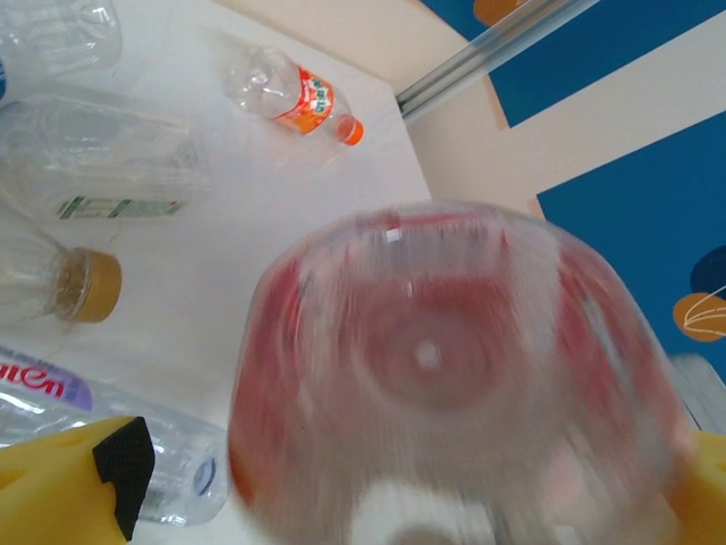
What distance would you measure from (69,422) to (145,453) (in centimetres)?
13.3

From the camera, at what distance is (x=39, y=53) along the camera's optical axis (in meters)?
0.243

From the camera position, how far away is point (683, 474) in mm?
68

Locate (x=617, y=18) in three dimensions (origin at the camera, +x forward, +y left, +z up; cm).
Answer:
(58.6, -33.7, 33.6)

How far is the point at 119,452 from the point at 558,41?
73.0cm

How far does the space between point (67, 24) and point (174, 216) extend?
0.423ft

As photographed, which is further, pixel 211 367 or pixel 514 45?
pixel 514 45

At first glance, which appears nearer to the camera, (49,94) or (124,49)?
(49,94)

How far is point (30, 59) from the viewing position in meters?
0.241

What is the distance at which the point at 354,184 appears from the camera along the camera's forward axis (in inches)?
20.84

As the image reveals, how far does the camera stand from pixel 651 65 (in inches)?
22.31

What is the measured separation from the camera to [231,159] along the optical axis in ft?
1.287

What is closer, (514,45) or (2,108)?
(2,108)

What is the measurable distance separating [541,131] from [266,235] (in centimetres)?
46.6

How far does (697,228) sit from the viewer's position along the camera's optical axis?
0.548 metres

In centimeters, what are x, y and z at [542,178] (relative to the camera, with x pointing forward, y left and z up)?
(65.3, -26.3, 13.7)

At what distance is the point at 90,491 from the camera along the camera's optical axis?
0.076m

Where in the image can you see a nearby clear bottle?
(45, 387)
